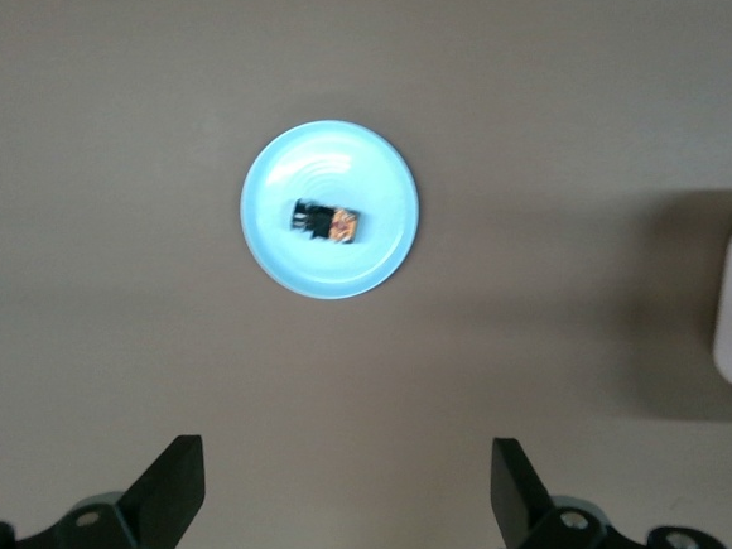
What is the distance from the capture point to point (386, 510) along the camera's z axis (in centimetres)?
59.5

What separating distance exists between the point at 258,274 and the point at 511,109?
325 mm

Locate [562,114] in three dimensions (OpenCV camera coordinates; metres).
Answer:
(0.201, -0.164, 0.494)

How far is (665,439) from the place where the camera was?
54.8 cm

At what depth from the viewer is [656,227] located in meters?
0.506

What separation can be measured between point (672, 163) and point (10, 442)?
0.842 m

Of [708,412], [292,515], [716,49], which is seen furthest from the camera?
[292,515]

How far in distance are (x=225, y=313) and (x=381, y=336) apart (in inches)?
7.16

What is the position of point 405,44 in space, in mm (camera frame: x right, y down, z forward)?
(40, -233, 496)

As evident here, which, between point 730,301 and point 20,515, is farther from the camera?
point 20,515

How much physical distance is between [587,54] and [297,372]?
45.9 cm

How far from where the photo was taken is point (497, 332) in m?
0.542

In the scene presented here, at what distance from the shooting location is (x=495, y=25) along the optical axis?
485 millimetres

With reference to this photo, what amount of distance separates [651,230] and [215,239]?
47.3 cm

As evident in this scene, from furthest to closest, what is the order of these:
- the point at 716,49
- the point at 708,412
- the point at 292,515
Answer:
the point at 292,515 > the point at 708,412 > the point at 716,49

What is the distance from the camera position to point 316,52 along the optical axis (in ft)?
1.657

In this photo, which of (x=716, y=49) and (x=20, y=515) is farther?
(x=20, y=515)

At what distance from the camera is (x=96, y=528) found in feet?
0.334

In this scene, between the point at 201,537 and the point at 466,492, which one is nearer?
the point at 466,492

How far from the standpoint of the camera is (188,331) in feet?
1.884

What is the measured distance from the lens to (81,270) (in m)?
0.572

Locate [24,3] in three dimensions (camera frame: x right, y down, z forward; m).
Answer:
(-0.358, -0.284, 0.522)

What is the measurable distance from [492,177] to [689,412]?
350mm
